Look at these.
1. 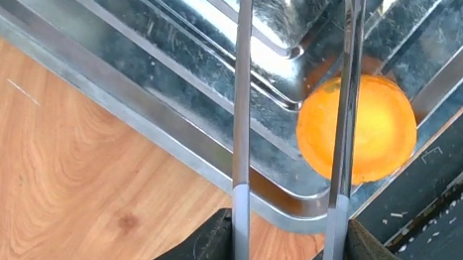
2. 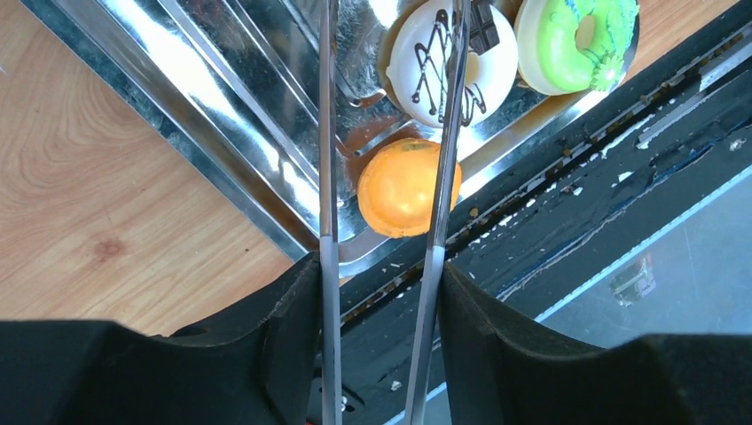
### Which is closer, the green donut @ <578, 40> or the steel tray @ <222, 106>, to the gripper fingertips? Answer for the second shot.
The steel tray — that one's closer.

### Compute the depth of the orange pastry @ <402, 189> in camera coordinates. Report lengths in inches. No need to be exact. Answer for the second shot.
I'd say 8 in.

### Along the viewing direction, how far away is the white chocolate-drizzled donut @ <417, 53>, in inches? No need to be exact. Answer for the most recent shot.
Looks like 7 in.

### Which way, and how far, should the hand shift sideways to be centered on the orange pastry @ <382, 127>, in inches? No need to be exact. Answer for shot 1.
That's 2 in right.

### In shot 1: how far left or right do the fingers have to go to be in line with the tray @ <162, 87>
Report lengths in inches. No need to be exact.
3 in left, approximately.

